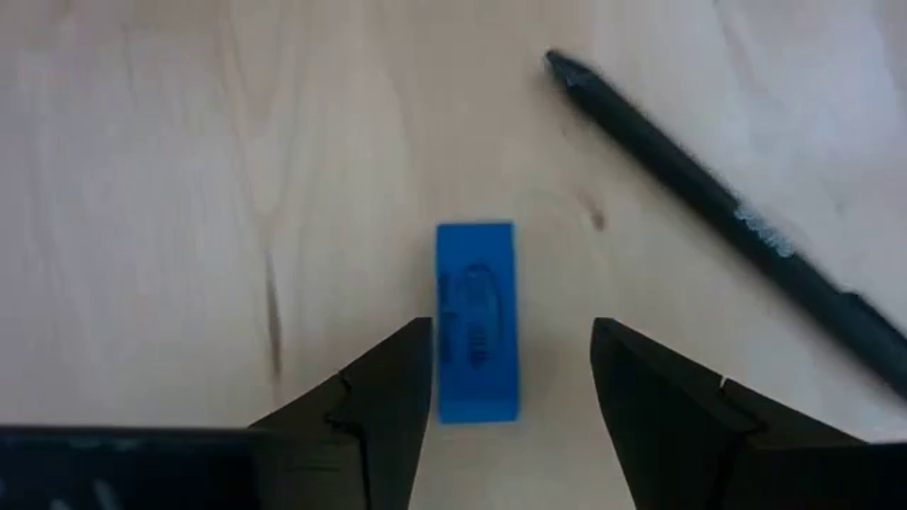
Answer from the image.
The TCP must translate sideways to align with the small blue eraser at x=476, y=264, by 0.5 centimetres left.
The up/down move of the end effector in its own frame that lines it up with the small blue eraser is 1.5 centimetres up.
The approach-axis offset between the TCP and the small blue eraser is 1.1 centimetres.
